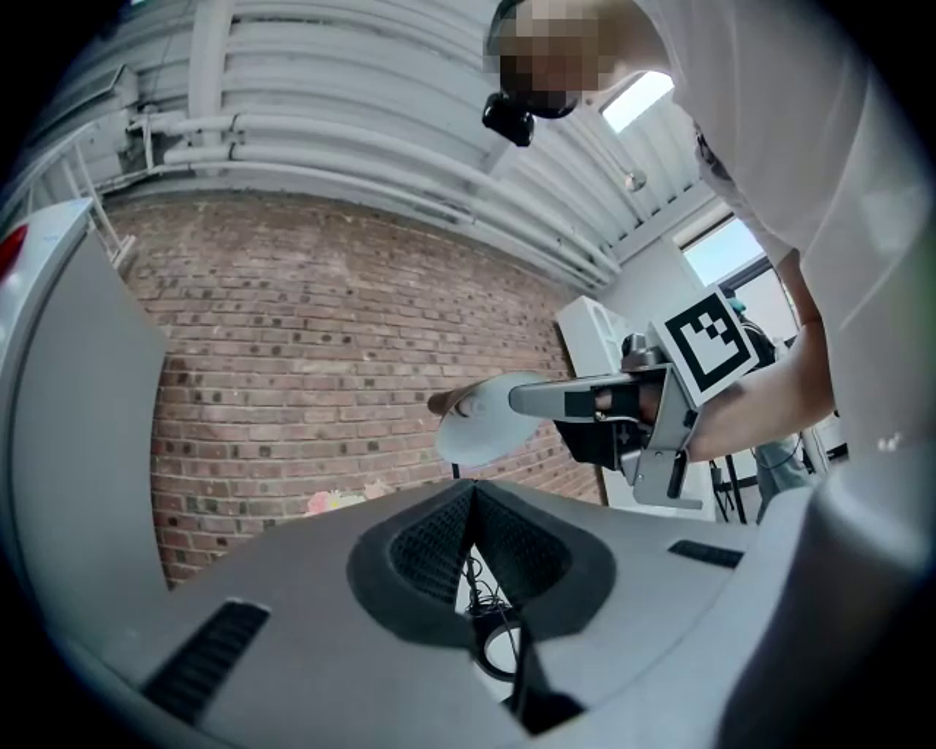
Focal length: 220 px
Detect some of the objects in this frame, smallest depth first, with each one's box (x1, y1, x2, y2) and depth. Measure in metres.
- pink flower: [306, 492, 331, 515], 0.280 m
- white cabinet: [557, 297, 715, 521], 1.392 m

